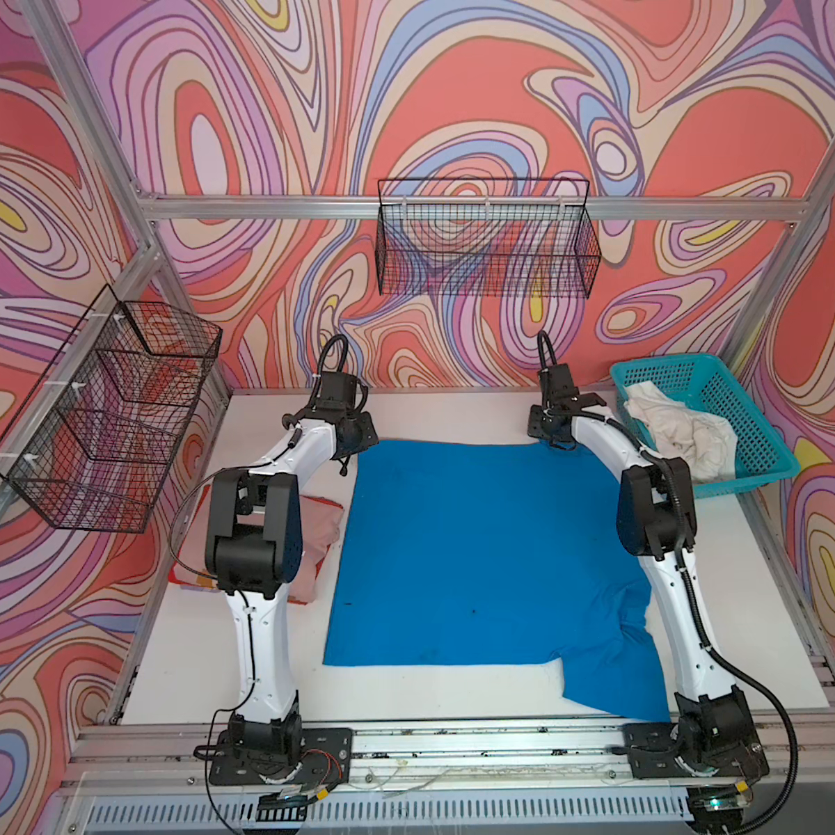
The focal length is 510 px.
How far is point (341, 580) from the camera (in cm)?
92.5
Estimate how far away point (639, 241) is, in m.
1.011
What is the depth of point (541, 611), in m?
0.890
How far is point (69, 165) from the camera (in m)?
0.782
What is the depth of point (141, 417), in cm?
94.5
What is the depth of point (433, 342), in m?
1.187
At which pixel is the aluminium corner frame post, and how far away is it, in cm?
(179, 282), 103.0 cm
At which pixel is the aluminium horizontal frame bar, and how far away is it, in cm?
(376, 208), 89.3 cm
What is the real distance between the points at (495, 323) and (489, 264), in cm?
14.4
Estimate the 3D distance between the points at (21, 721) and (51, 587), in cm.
17.0
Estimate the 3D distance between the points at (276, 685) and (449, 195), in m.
0.842
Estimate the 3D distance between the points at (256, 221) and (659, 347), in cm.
91.5
